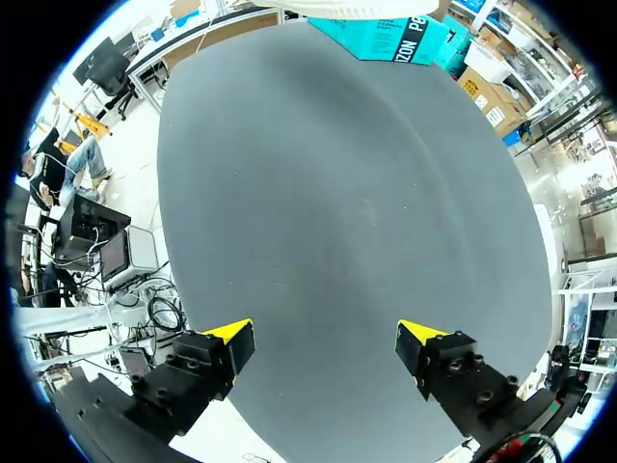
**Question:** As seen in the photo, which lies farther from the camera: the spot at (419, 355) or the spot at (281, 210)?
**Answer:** spot at (281, 210)

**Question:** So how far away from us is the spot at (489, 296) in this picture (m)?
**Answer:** 0.233

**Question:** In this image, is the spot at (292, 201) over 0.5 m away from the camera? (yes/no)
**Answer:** No.

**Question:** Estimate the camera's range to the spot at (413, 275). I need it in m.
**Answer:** 0.230

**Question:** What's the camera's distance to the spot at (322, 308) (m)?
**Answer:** 0.218

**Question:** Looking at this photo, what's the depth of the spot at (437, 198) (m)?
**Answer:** 0.249

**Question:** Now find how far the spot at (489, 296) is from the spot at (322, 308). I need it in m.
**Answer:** 0.265

